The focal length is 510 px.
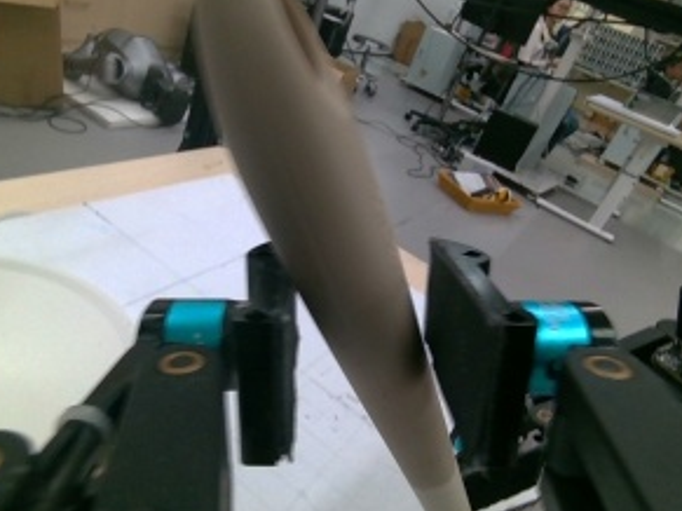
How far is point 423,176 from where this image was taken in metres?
3.023

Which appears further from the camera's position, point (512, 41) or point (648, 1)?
point (512, 41)

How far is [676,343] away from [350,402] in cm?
22.0

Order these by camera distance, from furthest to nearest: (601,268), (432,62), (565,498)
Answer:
1. (432,62)
2. (601,268)
3. (565,498)

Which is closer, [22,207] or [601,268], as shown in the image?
[22,207]

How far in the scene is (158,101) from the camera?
7.336 ft

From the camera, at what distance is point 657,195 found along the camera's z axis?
4.875 meters

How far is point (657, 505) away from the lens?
49 mm

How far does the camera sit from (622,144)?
488.5 cm

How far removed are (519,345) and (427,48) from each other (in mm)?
4900

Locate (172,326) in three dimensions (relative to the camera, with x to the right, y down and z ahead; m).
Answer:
(-0.027, 0.012, 0.081)

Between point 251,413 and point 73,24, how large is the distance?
294.8cm

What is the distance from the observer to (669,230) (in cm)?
400.5

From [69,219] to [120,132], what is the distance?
1828mm

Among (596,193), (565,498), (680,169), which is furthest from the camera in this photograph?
(680,169)

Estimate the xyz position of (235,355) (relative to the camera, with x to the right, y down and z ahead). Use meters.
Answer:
(-0.017, 0.016, 0.080)

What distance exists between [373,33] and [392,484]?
15.211 feet

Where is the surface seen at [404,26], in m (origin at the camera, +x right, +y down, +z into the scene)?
(0.577, -2.112, 4.737)

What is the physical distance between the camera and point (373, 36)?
14.703ft

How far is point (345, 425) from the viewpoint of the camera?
0.342 metres

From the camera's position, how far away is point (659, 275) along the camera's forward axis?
9.833 ft

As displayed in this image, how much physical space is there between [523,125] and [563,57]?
61.3 cm

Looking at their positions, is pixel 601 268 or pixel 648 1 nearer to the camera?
pixel 648 1
